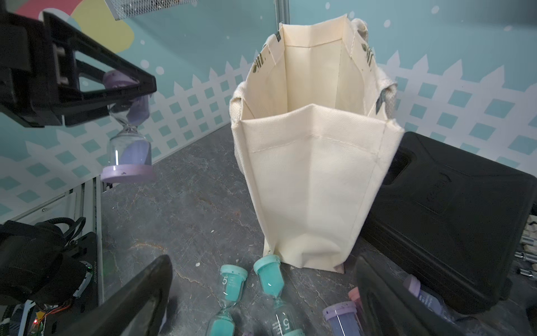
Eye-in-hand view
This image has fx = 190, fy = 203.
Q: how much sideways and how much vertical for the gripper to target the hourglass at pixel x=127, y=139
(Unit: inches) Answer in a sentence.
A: The planar move that aligns the end effector with the hourglass at pixel x=127, y=139 is 5.3 inches left and 1.0 inches up.
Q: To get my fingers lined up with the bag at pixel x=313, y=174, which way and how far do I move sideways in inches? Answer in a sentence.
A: The lateral offset of the bag at pixel x=313, y=174 from the gripper fingertips is 1.8 inches right.
